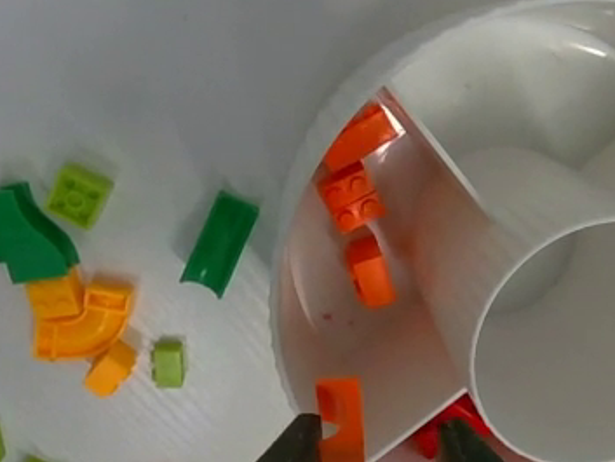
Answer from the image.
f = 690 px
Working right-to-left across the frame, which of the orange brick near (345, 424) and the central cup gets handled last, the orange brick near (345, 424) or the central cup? The orange brick.
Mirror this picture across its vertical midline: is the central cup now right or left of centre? Left.
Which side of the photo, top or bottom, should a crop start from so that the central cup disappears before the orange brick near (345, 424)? Top.
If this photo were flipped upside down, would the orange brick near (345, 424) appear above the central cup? Yes.
